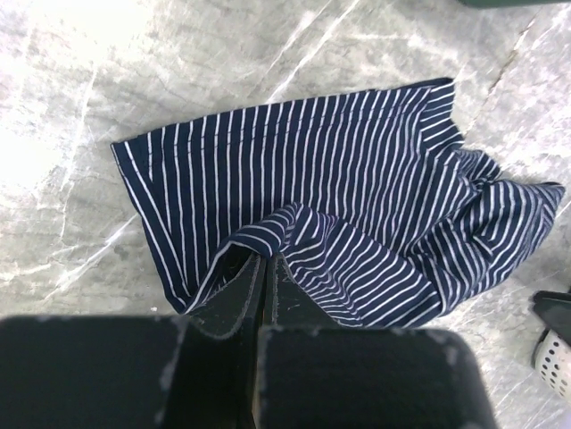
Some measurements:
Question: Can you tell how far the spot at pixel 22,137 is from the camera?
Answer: 141 mm

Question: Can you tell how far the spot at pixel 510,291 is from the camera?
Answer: 359 mm

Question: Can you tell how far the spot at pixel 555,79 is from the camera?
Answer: 271 mm

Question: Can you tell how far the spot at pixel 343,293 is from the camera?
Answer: 231 mm

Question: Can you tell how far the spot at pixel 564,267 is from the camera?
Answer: 392 mm

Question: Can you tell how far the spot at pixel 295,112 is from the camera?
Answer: 187 mm

